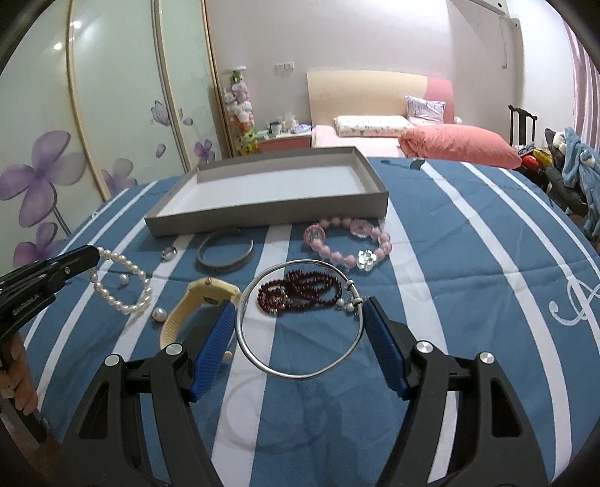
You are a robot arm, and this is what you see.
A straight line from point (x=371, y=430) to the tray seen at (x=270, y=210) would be 23.3 centimetres long.
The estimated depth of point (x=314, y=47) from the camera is 156.4 centimetres.
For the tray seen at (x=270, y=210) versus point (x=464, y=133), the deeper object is point (x=464, y=133).
